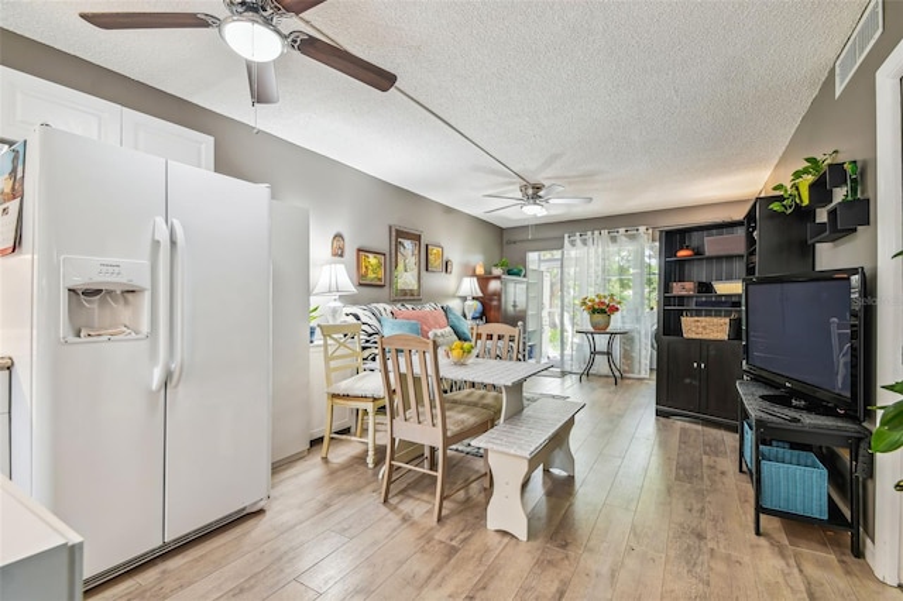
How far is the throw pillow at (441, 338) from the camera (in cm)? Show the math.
Opposite edges: (428, 337), (457, 337)
Real span ≈ 32.3 cm
Span in pixels = 457 − 428 = 29 px
Focal length ≈ 410 px
Distance = focal length × real span / span in pixels = 410 × 32.3 / 29 = 456.7 cm
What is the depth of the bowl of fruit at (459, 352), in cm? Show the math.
Opposite edges: (445, 350), (474, 350)
Real span ≈ 19.6 cm
Span in pixels = 474 − 445 = 29 px
Distance = focal length × real span / span in pixels = 410 × 19.6 / 29 = 277.1 cm
